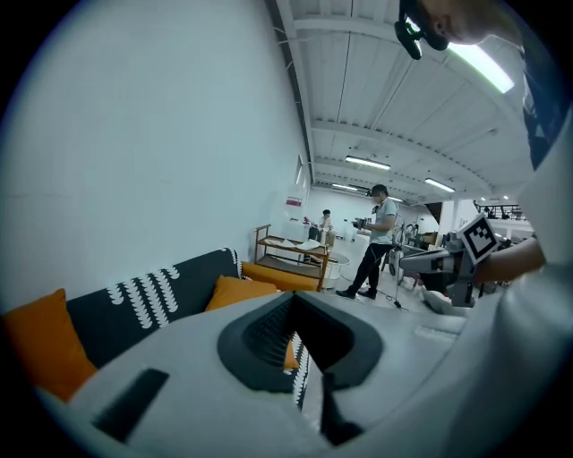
A string stretched from the spot at (301, 110) to the spot at (356, 128) would measure 1.08 m.
A string stretched from the spot at (319, 198) to the spot at (281, 190) would measure 2.75 m.
A string stretched from the spot at (333, 200) to the spot at (295, 105) would measure 3.22 m.
Of the spot at (333, 200) and the spot at (394, 138), the camera is closer to the spot at (394, 138).
The spot at (356, 128) is at a depth of 2.04 m.
With the spot at (281, 190) set to zero depth, the spot at (319, 198) sits at 2.46 m.
The spot at (301, 110) lies at roughly 1.88 m from the camera.
